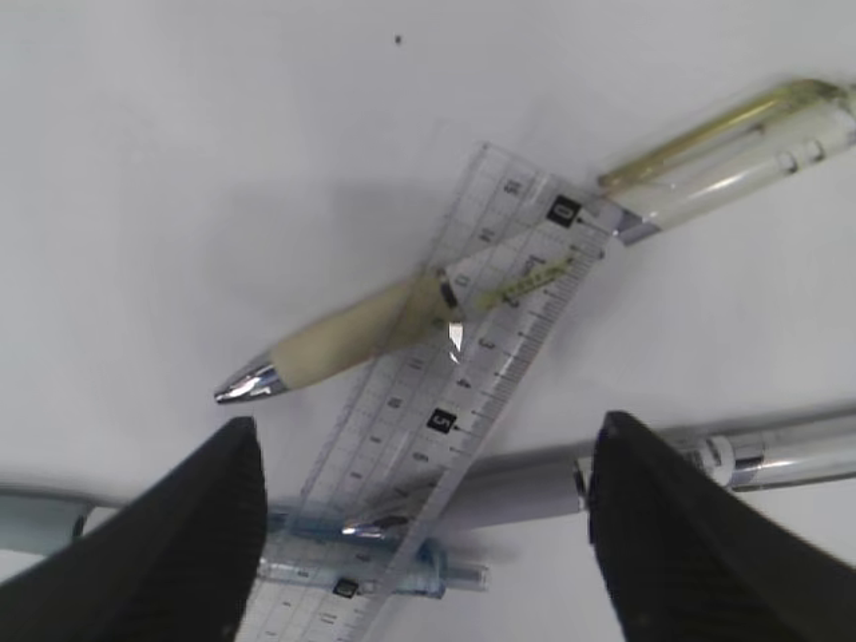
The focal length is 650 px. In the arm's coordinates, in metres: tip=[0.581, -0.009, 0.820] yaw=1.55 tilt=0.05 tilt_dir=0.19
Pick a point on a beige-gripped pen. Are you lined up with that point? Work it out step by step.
Beige-gripped pen: pixel (349, 336)
Where the gripper would land: (422, 392)
Gap right in the picture ≈ -0.014 m
Gap up in the picture ≈ 0.011 m
Picture right, in the arm's axes = (cos(yaw), sin(yaw)) = (cos(1.55), sin(1.55)) = (0.021, 1.000)
Picture up, in the arm's axes = (-sin(yaw), cos(yaw)) = (-1.000, 0.021)
Move = gap right × picture right + gap up × picture up = -0.014 × (0.021, 1.000) + 0.011 × (-1.000, 0.021) = (-0.011, -0.014) m
Goal = tip + move = (0.581, -0.009) + (-0.011, -0.014) = (0.570, -0.023) m
Length of the move = √((-0.011)² + (-0.014)²) = 0.018 m
Lined up (within 0.02 m)? 0.018 < 0.02, so yes
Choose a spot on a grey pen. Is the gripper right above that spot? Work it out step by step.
Grey pen: pixel (749, 456)
Where the gripper would land: (422, 392)
Gap right in the picture ≈ 0.073 m
Gap up in the picture ≈ -0.020 m
Picture right, in the arm's axes = (cos(yaw), sin(yaw)) = (cos(1.55), sin(1.55)) = (0.021, 1.000)
Picture up, in the arm's axes = (-sin(yaw), cos(yaw)) = (-1.000, 0.021)
Move = gap right × picture right + gap up × picture up = 0.073 × (0.021, 1.000) + (-0.020) × (-1.000, 0.021) = (0.022, 0.073) m
Goal = tip + move = (0.581, -0.009) + (0.022, 0.073) = (0.603, 0.064) m
Length of the move = √(0.022² + 0.073²) = 0.076 m
Lined up (within 0.02 m)? 0.076 ≥ 0.02, so no
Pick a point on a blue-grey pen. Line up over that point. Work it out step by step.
Blue-grey pen: pixel (442, 577)
Where the gripper would land: (422, 392)
Gap right in the picture ≈ 0.005 m
Gap up in the picture ≈ -0.053 m
Picture right, in the arm's axes = (cos(yaw), sin(yaw)) = (cos(1.55), sin(1.55)) = (0.021, 1.000)
Picture up, in the arm's axes = (-sin(yaw), cos(yaw)) = (-1.000, 0.021)
Move = gap right × picture right + gap up × picture up = 0.005 × (0.021, 1.000) + (-0.053) × (-1.000, 0.021) = (0.053, 0.004) m
Goal = tip + move = (0.581, -0.009) + (0.053, 0.004) = (0.634, -0.005) m
Length of the move = √(0.053² + 0.004²) = 0.053 m
Already lined up (within 0.02 m)? 0.053 ≥ 0.02, so no
